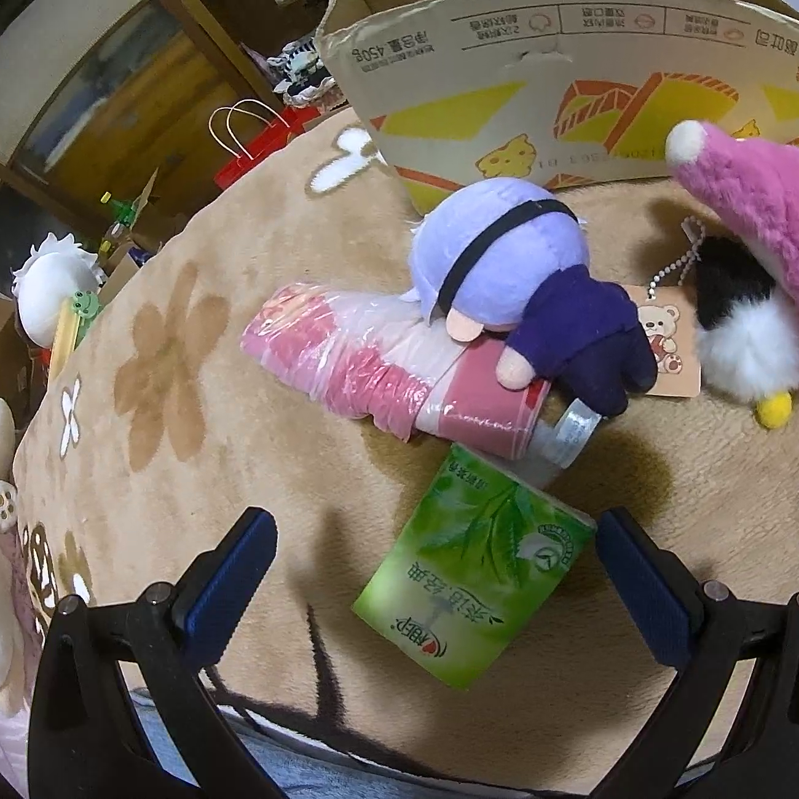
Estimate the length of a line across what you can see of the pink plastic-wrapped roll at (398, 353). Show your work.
Real size ≈ 4.6 cm
Endpoints: (373, 420), (417, 307)
Size in pixels = √((417 - 373)² + (420 - 307)²) = 121 px
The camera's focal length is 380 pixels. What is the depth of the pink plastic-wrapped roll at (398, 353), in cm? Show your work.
Depth = focal length · real size / size in pixels = 380 · 4.6 / 121 = 14.4 cm
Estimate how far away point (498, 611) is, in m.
0.101
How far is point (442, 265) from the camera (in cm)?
12.6
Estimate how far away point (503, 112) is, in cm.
11.5
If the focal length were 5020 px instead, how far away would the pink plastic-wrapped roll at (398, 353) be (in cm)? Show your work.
Depth = focal length · real size / size in pixels = 5020 · 4.6 / 121 = 190.8 cm
